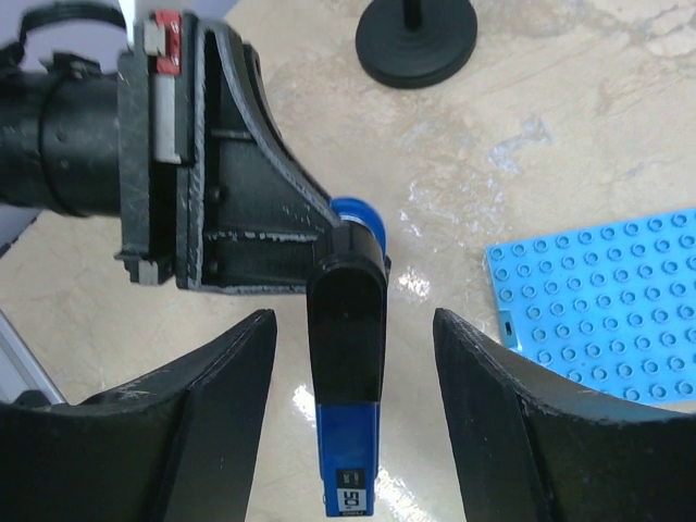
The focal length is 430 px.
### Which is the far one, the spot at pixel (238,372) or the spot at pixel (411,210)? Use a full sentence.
Of the pair the spot at pixel (238,372) and the spot at pixel (411,210), the one farther out is the spot at pixel (411,210).

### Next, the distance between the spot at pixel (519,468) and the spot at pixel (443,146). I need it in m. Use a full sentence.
The straight-line distance between the spot at pixel (519,468) and the spot at pixel (443,146) is 0.338 meters.

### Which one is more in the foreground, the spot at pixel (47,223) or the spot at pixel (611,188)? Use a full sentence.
Between the spot at pixel (47,223) and the spot at pixel (611,188), the one closer to the camera is the spot at pixel (611,188).

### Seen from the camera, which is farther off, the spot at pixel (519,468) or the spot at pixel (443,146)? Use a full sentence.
Between the spot at pixel (519,468) and the spot at pixel (443,146), the more distant from the lens is the spot at pixel (443,146).

